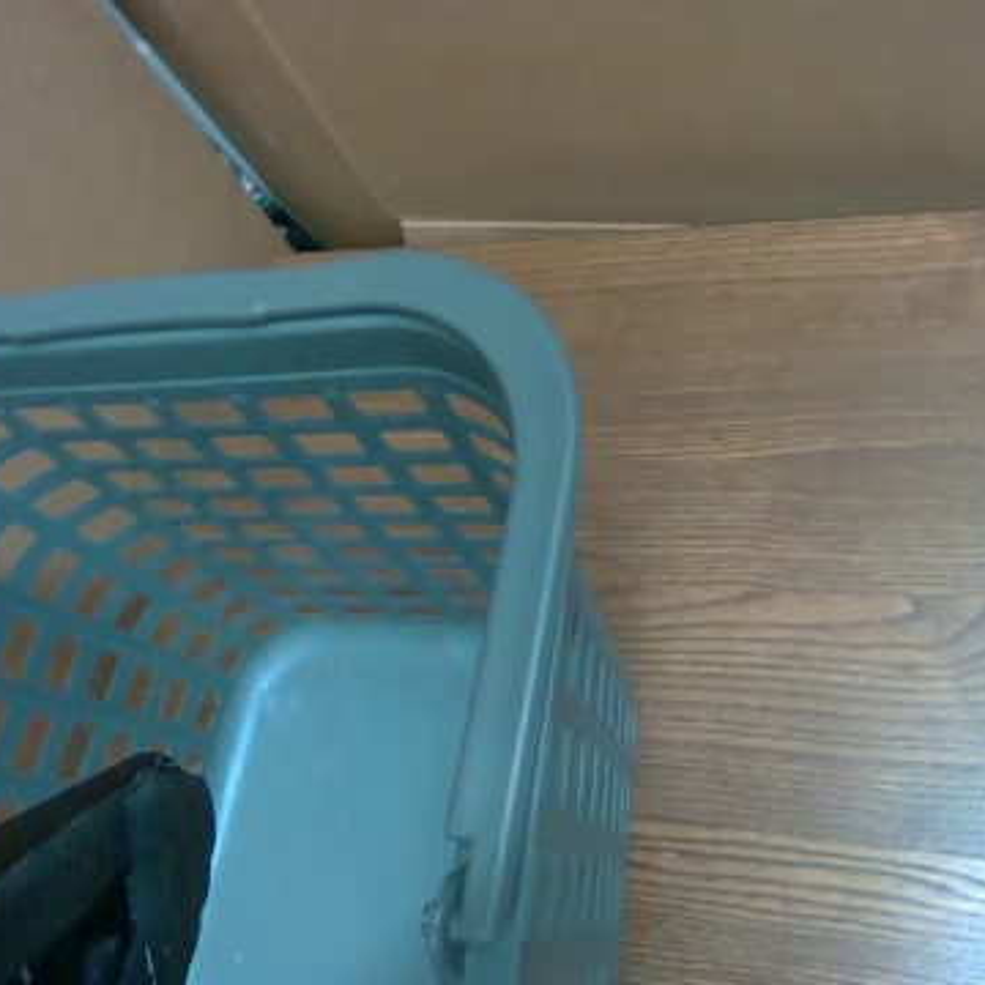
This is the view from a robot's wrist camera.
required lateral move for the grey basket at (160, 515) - Left.
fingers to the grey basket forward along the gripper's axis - 0.272 meters.
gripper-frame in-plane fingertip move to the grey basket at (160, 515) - Left 0.202 meters; down 0.106 meters.
